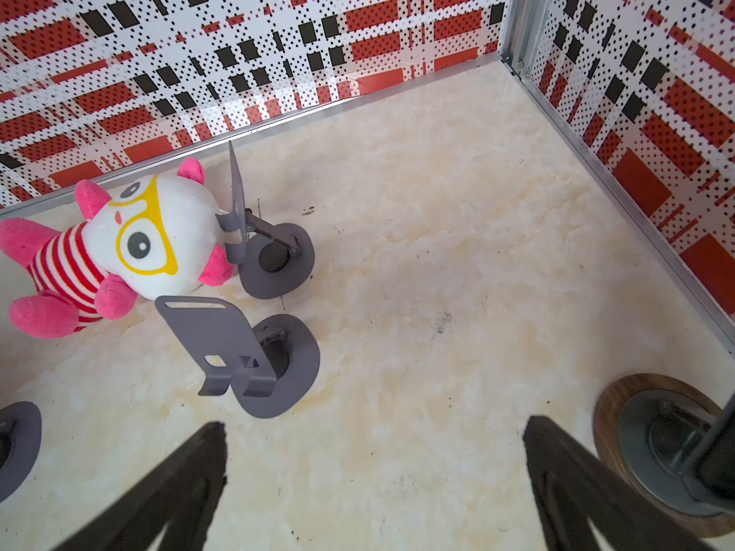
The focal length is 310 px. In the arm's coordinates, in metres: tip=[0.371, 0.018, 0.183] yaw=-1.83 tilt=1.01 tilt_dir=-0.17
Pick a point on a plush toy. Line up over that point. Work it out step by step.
Plush toy: pixel (145, 247)
Spot straight below the gripper: (405, 456)
Gap right in the picture ≈ -0.213 m
Gap up in the picture ≈ 0.149 m
Picture right, in the arm's axes = (cos(yaw), sin(yaw)) = (cos(-1.83), sin(-1.83)) = (-0.256, -0.967)
Picture up, in the arm's axes = (-sin(yaw), cos(yaw)) = (0.967, -0.256)
Move = gap right × picture right + gap up × picture up = -0.213 × (-0.256, -0.967) + 0.149 × (0.967, -0.256) = (0.199, 0.168) m
New position = tip + move = (0.371, 0.018) + (0.199, 0.168) = (0.570, 0.186) m
Length of the move = √(0.199² + 0.168²) = 0.260 m
Lined up before moving (within 0.02 m)? 0.260 ≥ 0.02, so no
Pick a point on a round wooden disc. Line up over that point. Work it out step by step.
Round wooden disc: pixel (708, 526)
Spot straight below the gripper: (405, 456)
Gap right in the picture ≈ 0.190 m
Gap up in the picture ≈ -0.039 m
Picture right, in the arm's axes = (cos(yaw), sin(yaw)) = (cos(-1.83), sin(-1.83)) = (-0.256, -0.967)
Picture up, in the arm's axes = (-sin(yaw), cos(yaw)) = (0.967, -0.256)
Move = gap right × picture right + gap up × picture up = 0.190 × (-0.256, -0.967) + (-0.039) × (0.967, -0.256) = (-0.086, -0.174) m
New position = tip + move = (0.371, 0.018) + (-0.086, -0.174) = (0.285, -0.156) m
Length of the move = √((-0.086)² + (-0.174)²) = 0.194 m
Lined up before moving (within 0.02 m)? 0.194 ≥ 0.02, so no
